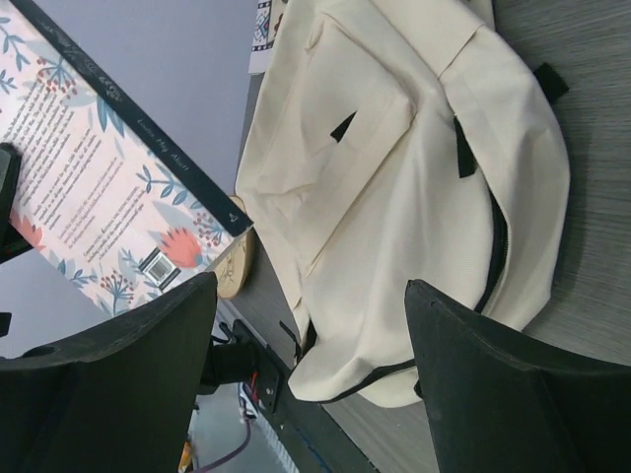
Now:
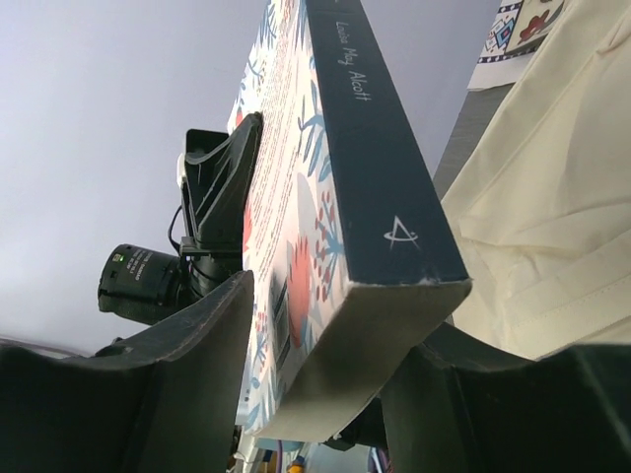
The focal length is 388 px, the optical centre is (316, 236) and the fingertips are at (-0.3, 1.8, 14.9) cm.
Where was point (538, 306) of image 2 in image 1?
[303, 224]
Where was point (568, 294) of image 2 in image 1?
[315, 210]
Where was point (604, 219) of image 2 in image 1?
[324, 157]
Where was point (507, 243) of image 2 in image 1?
[286, 190]
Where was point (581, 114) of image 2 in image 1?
[303, 92]
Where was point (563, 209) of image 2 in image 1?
[307, 156]
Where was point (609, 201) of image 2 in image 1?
[325, 146]
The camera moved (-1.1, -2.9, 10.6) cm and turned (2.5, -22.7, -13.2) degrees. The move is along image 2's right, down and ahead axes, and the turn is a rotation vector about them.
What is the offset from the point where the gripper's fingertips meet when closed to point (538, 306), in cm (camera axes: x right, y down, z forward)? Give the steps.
Same point in image 1: (303, 224)
Lens distortion: small
With the camera's turn undone = (303, 224) rotated by (-2.5, 22.7, 13.2) degrees = (463, 257)
Disparity in x = 463 − 538 = -75 px
Pixels from centre = 463 − 316 = 147 px
Depth = (focal length × move right − pixels from centre × move ahead) ÷ disparity = (388 × (-1.1) − 147 × 10.6) ÷ (-75) = (-426.8 − 1558.2) ÷ (-75) = -1985 ÷ (-75) = 26.5 cm
Right of the camera ≈ 15.4 cm
Down from the camera ≈ 4.9 cm
Offset = (right, down, depth) − fingertips = (15.4, 4.9, 26.5) − (-0.3, 1.8, 14.9) = (15.7, 3.1, 11.6) cm
Is that point where the fingertips would close? no
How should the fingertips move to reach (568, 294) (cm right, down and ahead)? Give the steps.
Same point in image 1: (315, 210)
Lens distortion: small
With the camera's turn undone = (315, 210) rotated by (-2.5, 22.7, 13.2) degrees = (480, 245)
Disparity in x = 480 − 568 = -88 px
Pixels from centre = 480 − 316 = 164 px
Depth = (focal length × move right − pixels from centre × move ahead) ÷ disparity = (388 × (-1.1) − 164 × 10.6) ÷ (-88) = (-426.8 − 1738.4) ÷ (-88) = -2165.2 ÷ (-88) = 24.6 cm
Right of the camera ≈ 16.1 cm
Down from the camera ≈ 3.7 cm
Offset = (right, down, depth) − fingertips = (16.1, 3.7, 24.6) − (-0.3, 1.8, 14.9) = (16.4, 1.9, 9.7) cm
Is that point where the fingertips would close? no
